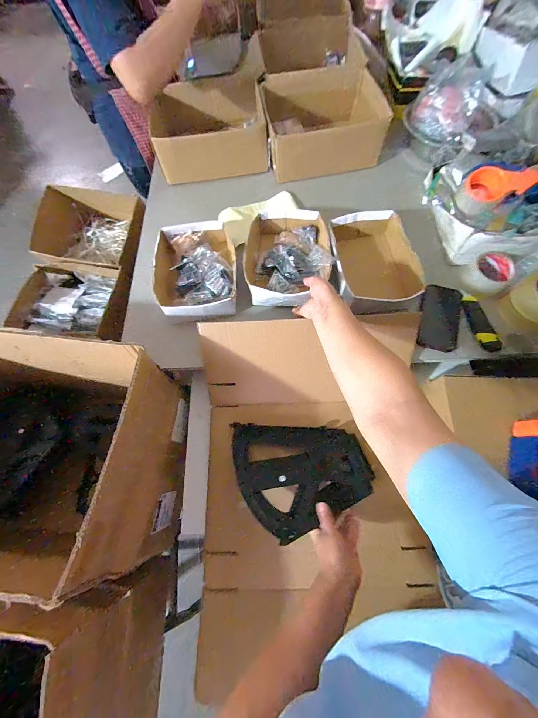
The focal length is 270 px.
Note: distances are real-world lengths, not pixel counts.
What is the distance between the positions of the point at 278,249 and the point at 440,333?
423 millimetres

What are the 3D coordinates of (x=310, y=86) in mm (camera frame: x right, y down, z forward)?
(130, -841, 831)

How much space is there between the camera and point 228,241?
715 millimetres

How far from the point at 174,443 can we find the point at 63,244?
2.872ft

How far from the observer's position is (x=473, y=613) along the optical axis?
7.46 inches

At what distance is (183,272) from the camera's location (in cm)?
64.8

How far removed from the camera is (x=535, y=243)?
0.563 metres

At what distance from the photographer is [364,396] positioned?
341mm

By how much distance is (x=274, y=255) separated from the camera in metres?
0.651

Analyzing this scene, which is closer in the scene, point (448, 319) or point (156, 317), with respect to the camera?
point (448, 319)

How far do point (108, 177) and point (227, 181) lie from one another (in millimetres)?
2011

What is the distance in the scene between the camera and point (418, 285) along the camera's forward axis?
24.74 inches

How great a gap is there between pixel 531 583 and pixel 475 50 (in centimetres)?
130.5

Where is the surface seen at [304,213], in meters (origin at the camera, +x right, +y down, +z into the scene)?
(0.090, -0.367, 0.678)

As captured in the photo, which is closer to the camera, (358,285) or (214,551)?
(214,551)

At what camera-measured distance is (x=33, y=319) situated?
808 mm

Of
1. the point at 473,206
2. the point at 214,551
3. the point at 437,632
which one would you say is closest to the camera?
the point at 437,632

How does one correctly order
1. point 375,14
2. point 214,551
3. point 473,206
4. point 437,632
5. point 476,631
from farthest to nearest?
1. point 375,14
2. point 473,206
3. point 214,551
4. point 437,632
5. point 476,631

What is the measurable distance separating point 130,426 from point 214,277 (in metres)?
0.382

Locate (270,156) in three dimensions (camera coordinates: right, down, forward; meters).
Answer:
(0.004, -0.586, 0.779)

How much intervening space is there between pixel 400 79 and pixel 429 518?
1.211 metres

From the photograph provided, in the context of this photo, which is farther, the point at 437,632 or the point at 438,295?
the point at 438,295

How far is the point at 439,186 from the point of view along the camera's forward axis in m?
0.647
